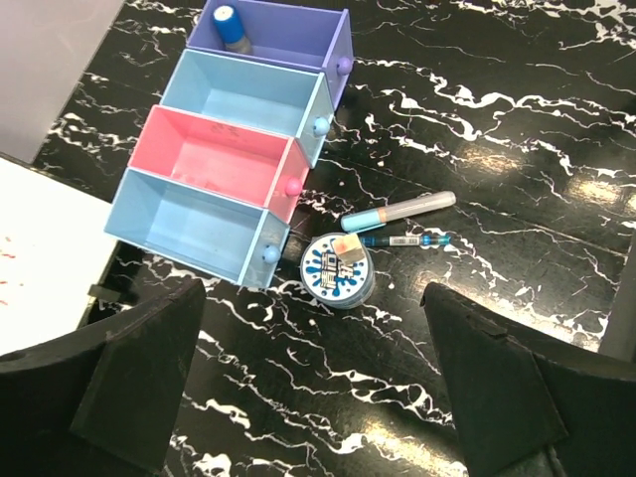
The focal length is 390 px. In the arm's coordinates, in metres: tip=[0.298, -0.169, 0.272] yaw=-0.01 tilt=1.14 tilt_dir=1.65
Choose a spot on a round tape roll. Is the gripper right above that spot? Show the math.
Round tape roll: at (336, 273)
Where the gripper would land: (365, 328)
Gap right in the picture ≈ -0.019 m
Gap up in the picture ≈ 0.044 m
Picture right, in the arm's axes = (cos(yaw), sin(yaw)) = (cos(-0.01), sin(-0.01)) = (1.000, -0.010)
Picture up, in the arm's axes = (-sin(yaw), cos(yaw)) = (0.010, 1.000)
Move = gap right × picture right + gap up × picture up = -0.019 × (1.000, -0.010) + 0.044 × (0.010, 1.000) = (-0.019, 0.044) m
Target = tip + move = (0.298, -0.169) + (-0.019, 0.044) = (0.279, -0.125) m
Distance to move = √((-0.019)² + 0.044²) = 0.048 m
Lined up (within 0.02 m)? 0.048 ≥ 0.02, so no
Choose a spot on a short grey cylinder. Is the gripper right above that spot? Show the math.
Short grey cylinder: at (231, 28)
Where the gripper would land: (365, 328)
Gap right in the picture ≈ -0.140 m
Gap up in the picture ≈ 0.335 m
Picture right, in the arm's axes = (cos(yaw), sin(yaw)) = (cos(-0.01), sin(-0.01)) = (1.000, -0.010)
Picture up, in the arm's axes = (-sin(yaw), cos(yaw)) = (0.010, 1.000)
Move = gap right × picture right + gap up × picture up = -0.140 × (1.000, -0.010) + 0.335 × (0.010, 1.000) = (-0.137, 0.336) m
Target = tip + move = (0.298, -0.169) + (-0.137, 0.336) = (0.161, 0.167) m
Distance to move = √((-0.137)² + 0.336²) = 0.363 m
Lined up (within 0.02 m)? 0.363 ≥ 0.02, so no
